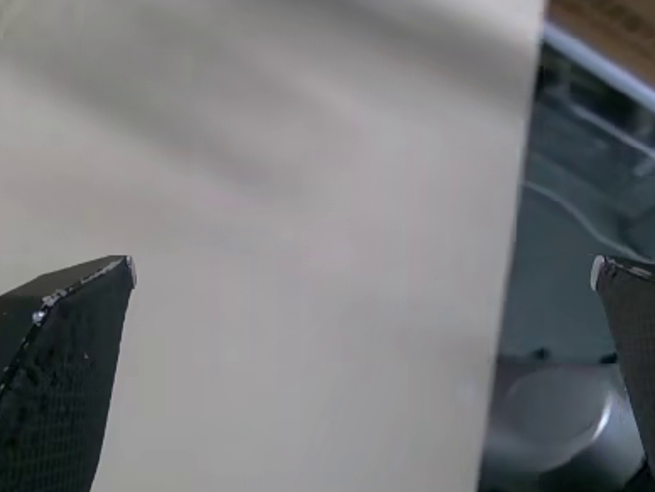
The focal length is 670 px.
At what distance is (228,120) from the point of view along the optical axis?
0.838 feet

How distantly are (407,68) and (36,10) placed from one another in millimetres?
171

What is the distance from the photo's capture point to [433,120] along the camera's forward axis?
0.312 metres

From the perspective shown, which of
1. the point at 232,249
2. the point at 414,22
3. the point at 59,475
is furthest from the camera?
the point at 414,22

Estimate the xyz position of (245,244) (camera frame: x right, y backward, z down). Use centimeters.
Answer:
(-2.7, -22.5, -0.1)

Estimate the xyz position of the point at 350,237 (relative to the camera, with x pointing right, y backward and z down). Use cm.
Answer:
(0.9, -24.6, -0.3)

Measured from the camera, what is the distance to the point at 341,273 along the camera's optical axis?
0.769 feet

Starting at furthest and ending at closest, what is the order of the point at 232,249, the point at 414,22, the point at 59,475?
1. the point at 414,22
2. the point at 232,249
3. the point at 59,475

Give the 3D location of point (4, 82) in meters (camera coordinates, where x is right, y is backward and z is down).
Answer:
(-0.109, -0.219, -0.055)

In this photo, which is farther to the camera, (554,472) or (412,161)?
(554,472)

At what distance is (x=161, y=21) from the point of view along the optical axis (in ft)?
0.885

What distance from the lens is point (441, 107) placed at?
320mm

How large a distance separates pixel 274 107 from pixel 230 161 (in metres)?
0.039

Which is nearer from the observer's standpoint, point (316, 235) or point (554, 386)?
point (316, 235)

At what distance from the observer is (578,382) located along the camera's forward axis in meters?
0.418

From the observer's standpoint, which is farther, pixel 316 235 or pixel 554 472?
pixel 554 472

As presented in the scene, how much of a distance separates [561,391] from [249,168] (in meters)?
0.269

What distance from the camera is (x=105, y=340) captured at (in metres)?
0.090

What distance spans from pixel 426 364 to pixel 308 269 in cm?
5.1

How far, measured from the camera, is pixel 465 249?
0.269m

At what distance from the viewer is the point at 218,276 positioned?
213mm

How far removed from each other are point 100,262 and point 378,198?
0.586ft

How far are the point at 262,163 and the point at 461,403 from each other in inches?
4.37
